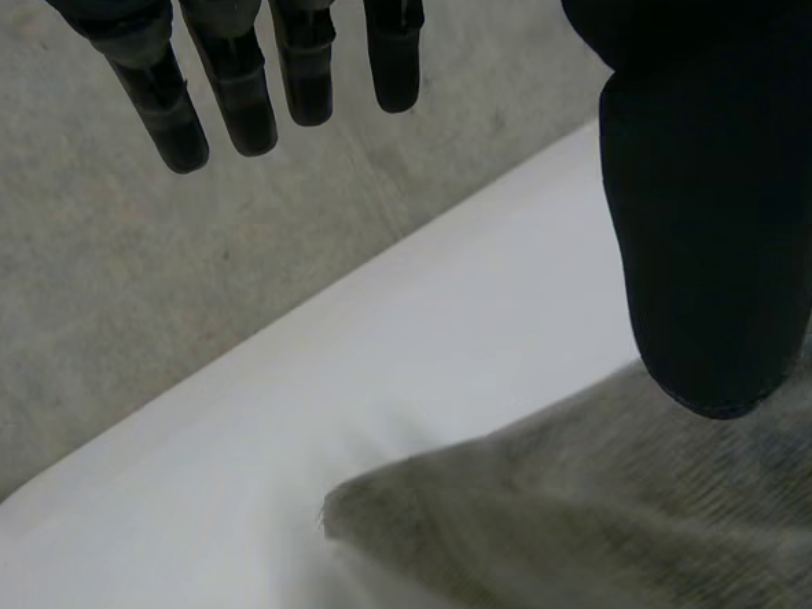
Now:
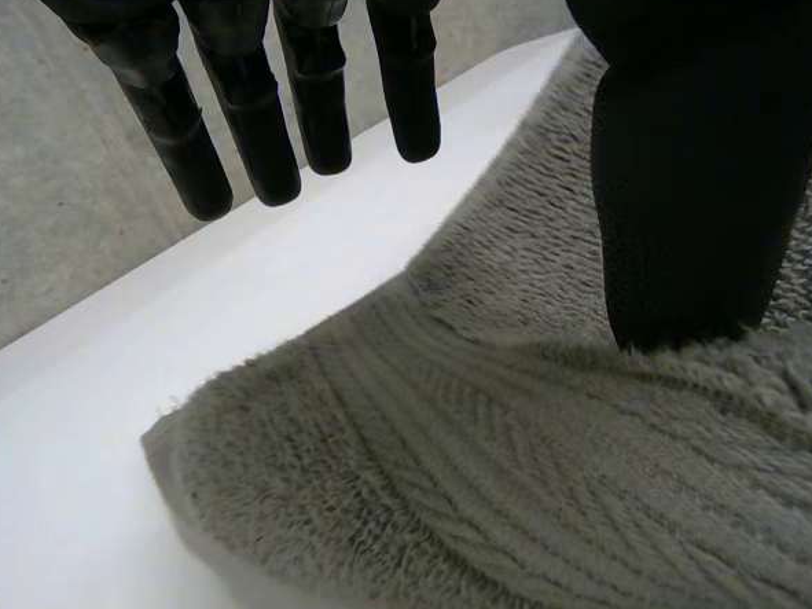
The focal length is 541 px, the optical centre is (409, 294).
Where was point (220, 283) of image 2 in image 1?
[443, 280]
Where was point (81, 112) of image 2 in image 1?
[338, 142]
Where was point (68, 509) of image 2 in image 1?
[368, 422]
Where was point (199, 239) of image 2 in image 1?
[418, 241]
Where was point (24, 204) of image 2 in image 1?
[299, 212]
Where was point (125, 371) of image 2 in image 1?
[383, 341]
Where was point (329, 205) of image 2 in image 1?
[527, 218]
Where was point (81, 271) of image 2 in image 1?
[332, 263]
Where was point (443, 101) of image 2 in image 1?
hidden
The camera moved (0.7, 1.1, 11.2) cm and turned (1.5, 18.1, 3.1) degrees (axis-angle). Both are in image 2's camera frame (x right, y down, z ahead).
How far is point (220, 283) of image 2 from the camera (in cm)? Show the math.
In image 1: (443, 280)
Lens distortion: small
Corrected for the turn = (443, 280) rotated by (-1.5, -18.1, -3.1) degrees = (269, 297)
Disparity in x = 269 - 220 = 49 px
Pixels from centre = 269 - 409 = -140 px
Depth = (focal length * move right - pixels from centre * move ahead) / disparity = (541 * 0.7 - (-140) * 11.2) / 49 = (378.7 - (-1568)) / 49 = 1946.7 / 49 = 39.7 cm
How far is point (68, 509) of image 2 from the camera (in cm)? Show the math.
In image 1: (368, 422)
Lens distortion: small
Corrected for the turn = (368, 422) rotated by (-1.5, -18.1, -3.1) degrees = (193, 455)
Disparity in x = 193 - 68 = 125 px
Pixels from centre = 193 - 409 = -216 px
Depth = (focal length * move right - pixels from centre * move ahead) / disparity = (541 * 0.7 - (-216) * 11.2) / 125 = (378.7 - (-2419.2)) / 125 = 2797.9 / 125 = 22.4 cm
